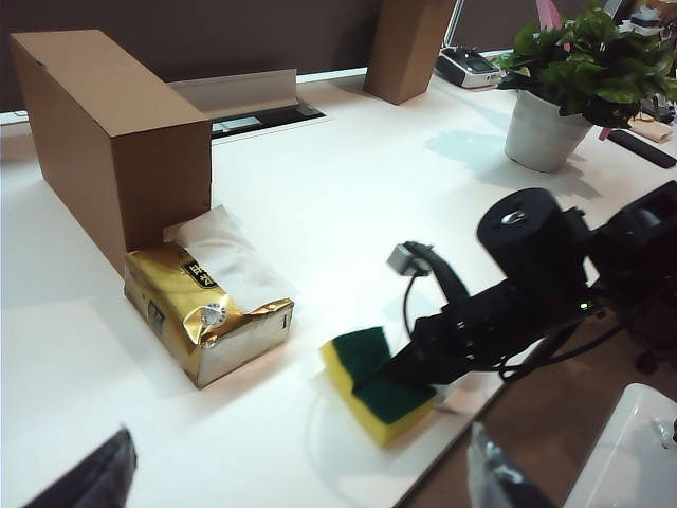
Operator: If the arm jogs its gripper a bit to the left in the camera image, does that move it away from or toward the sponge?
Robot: away from
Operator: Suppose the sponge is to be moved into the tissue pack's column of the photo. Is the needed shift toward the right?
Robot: no
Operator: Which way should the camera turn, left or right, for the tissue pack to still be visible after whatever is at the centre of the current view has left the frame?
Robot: left
